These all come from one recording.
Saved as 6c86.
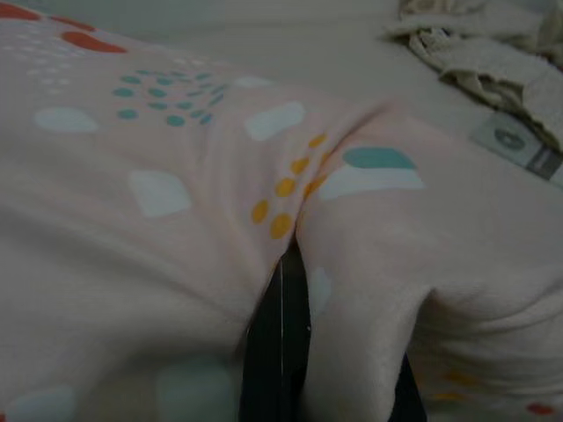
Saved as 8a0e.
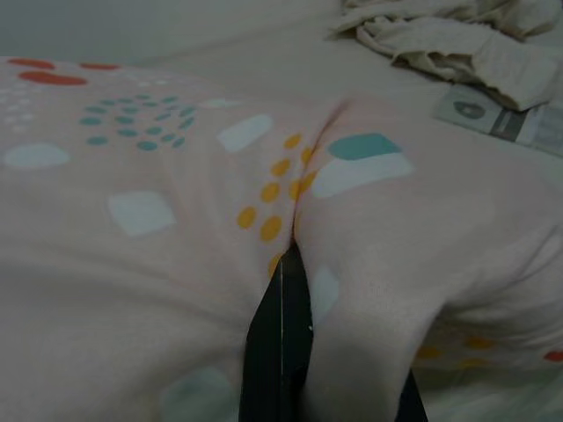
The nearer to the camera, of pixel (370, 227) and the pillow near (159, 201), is pixel (370, 227).
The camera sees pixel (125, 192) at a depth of 11.8 cm.
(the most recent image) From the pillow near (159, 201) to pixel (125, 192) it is 1.2 cm.
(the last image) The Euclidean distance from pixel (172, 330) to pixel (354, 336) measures 4.4 cm.
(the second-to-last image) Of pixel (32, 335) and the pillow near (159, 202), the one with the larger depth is the pillow near (159, 202).
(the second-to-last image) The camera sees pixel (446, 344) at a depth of 7.5 cm.
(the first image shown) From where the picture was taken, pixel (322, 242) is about 8.0 cm away.
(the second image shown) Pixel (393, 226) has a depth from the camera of 7.6 cm.
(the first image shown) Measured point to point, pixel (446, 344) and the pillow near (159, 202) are 7.8 cm apart.
